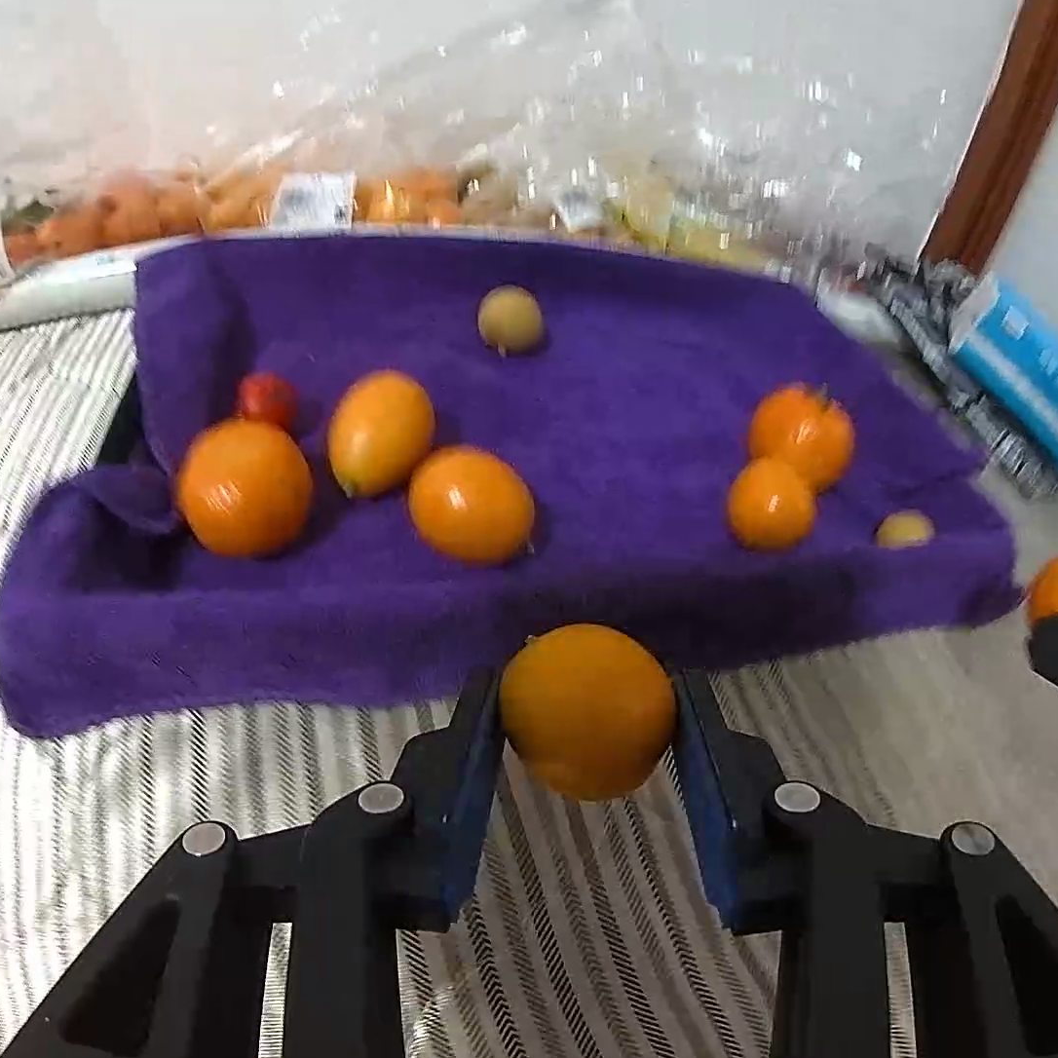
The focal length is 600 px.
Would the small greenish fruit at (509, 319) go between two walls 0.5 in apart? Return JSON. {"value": false}
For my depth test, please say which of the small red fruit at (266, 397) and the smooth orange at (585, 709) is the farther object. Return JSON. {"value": "small red fruit"}
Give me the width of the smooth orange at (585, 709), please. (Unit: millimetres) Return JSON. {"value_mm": 34}
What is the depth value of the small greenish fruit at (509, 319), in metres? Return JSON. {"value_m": 0.243}
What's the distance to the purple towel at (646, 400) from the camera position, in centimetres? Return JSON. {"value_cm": 25.6}
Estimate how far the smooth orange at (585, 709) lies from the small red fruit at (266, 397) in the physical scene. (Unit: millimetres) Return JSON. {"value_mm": 151}
